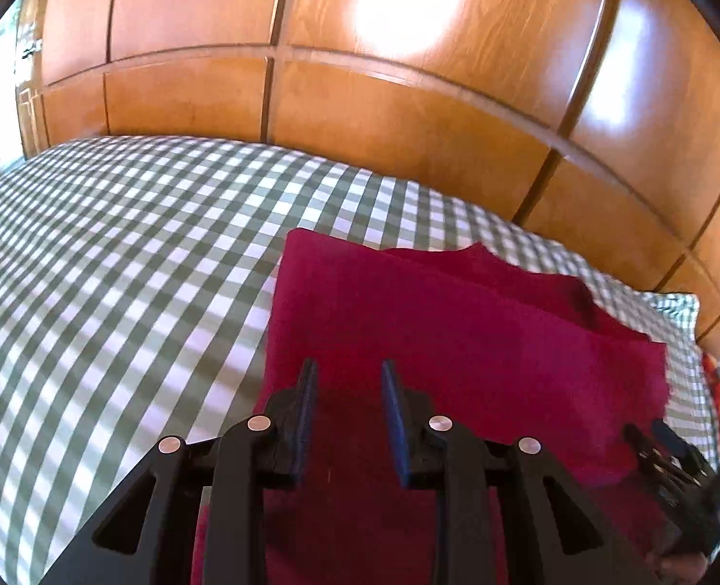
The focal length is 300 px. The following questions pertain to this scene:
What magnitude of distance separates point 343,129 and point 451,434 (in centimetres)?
41.9

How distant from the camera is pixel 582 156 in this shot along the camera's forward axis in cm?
31.4

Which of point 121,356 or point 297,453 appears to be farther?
point 121,356

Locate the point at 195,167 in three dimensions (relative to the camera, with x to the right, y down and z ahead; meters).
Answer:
(-0.174, -0.135, 0.262)

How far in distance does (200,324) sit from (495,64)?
1.425 ft

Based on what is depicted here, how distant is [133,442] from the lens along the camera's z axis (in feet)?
0.310

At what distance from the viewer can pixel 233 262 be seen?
185 mm

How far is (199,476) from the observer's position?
59 mm

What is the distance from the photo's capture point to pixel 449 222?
283mm

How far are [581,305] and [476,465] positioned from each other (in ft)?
0.907

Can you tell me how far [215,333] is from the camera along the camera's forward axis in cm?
14.7

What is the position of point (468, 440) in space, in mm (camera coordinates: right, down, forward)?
(30, 40, 70)

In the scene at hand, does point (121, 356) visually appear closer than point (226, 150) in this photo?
Yes

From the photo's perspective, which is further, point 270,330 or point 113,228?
point 113,228

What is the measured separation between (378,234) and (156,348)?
0.600 feet

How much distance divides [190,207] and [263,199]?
6.5cm

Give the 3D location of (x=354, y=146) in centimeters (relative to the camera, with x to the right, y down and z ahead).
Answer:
(-0.7, -21.3, 39.8)

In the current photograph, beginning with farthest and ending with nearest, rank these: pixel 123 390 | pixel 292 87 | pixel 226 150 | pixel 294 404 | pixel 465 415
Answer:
1. pixel 292 87
2. pixel 226 150
3. pixel 465 415
4. pixel 123 390
5. pixel 294 404

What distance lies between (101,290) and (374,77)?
393mm

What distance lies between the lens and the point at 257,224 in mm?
217

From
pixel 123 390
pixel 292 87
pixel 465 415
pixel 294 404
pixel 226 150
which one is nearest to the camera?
pixel 294 404

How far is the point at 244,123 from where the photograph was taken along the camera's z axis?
1.290ft

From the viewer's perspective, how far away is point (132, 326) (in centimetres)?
13.3
